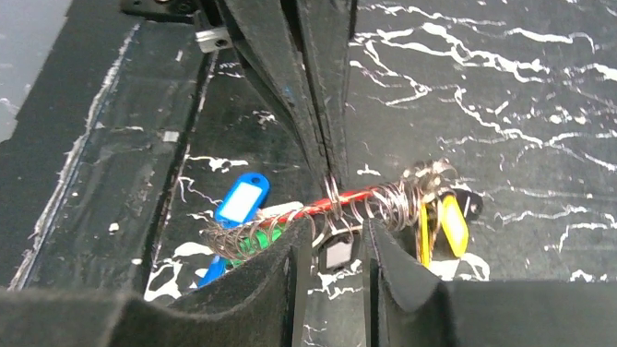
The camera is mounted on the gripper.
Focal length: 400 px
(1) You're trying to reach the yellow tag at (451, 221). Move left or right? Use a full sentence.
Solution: To line up with the yellow tag at (451, 221), the gripper must shift right.
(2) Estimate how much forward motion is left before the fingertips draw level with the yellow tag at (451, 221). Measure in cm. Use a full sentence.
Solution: Ignoring sideways offset, the yellow tag at (451, 221) is ahead of the fingertips along the gripper's pointing direction by 5.4 centimeters.
